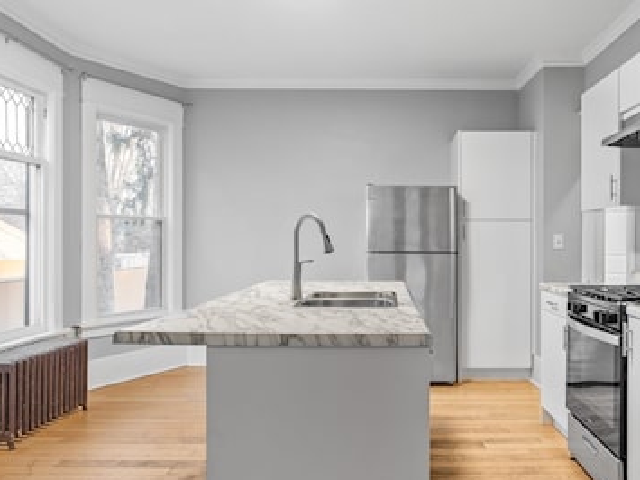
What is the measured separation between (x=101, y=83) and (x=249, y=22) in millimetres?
1525

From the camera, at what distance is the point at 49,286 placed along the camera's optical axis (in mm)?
4320

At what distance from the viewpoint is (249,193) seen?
5391 mm

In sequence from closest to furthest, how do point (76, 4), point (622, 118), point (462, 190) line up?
point (622, 118) < point (76, 4) < point (462, 190)

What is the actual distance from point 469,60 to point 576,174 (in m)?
1.25

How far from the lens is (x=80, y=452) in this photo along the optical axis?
3342mm

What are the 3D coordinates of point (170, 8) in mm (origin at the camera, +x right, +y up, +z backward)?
(-924, 1469, -3769)

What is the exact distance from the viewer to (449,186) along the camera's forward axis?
15.2ft

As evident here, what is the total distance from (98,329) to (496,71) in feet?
12.7

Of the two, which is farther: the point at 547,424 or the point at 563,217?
the point at 563,217

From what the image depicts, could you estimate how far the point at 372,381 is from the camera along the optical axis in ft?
4.86

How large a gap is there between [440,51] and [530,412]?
274 cm

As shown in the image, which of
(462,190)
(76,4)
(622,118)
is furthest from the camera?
(462,190)

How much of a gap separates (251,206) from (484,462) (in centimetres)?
325

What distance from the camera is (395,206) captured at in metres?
4.68

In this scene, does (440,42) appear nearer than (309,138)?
Yes

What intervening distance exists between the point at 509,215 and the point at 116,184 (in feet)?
10.8

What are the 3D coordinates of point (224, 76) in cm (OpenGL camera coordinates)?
(-83, 147, -529)

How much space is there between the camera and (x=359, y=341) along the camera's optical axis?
4.67 feet

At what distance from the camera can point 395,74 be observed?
4.96 metres

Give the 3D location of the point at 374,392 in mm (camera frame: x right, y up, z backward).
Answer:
(147, -398, -1479)

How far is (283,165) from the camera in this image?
535 cm
